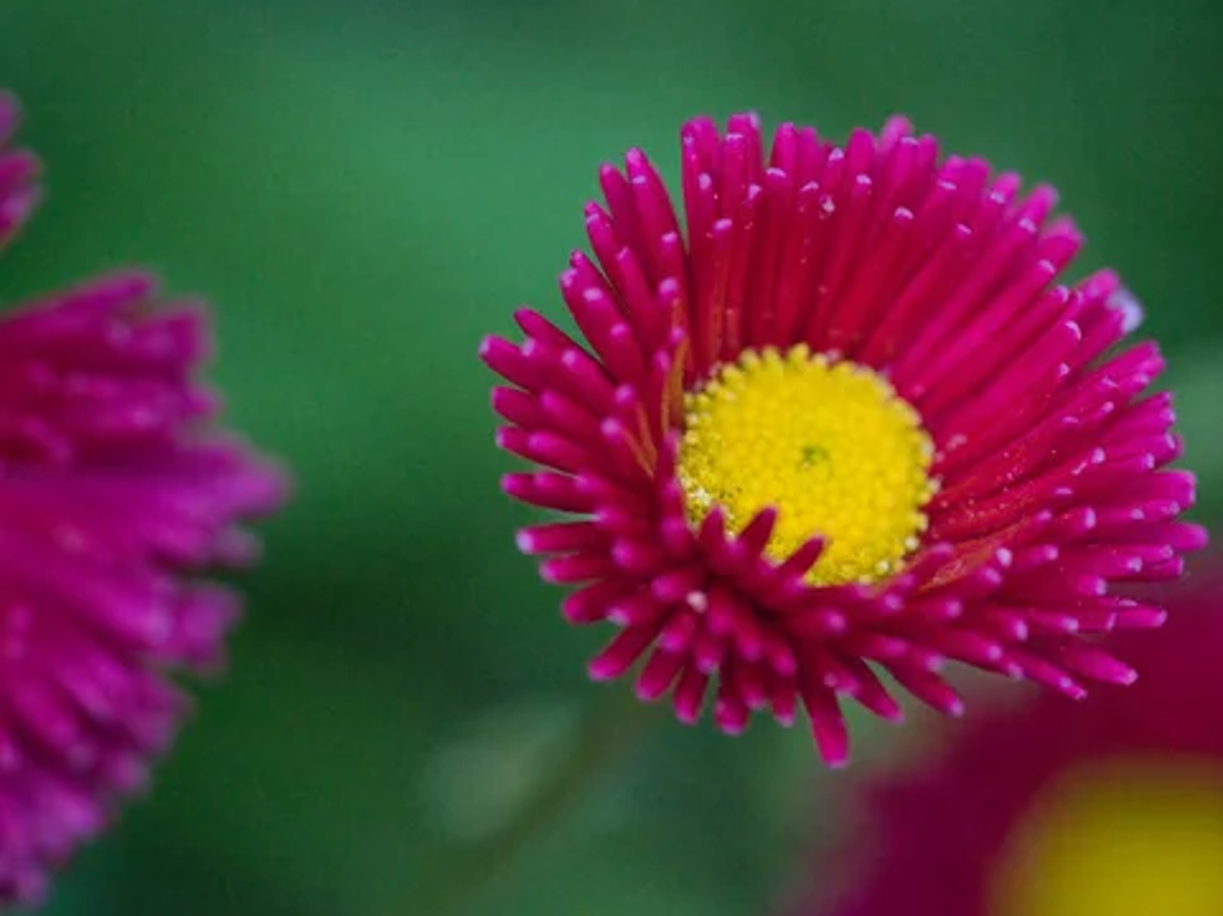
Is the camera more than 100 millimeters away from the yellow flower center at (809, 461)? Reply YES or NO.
YES
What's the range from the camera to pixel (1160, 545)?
144 millimeters
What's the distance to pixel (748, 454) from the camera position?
155 millimeters
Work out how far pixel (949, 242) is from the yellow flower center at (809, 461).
13 millimeters
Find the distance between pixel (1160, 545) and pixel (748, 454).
22 millimeters
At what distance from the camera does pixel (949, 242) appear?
154 millimeters
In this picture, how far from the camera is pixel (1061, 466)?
147 millimeters
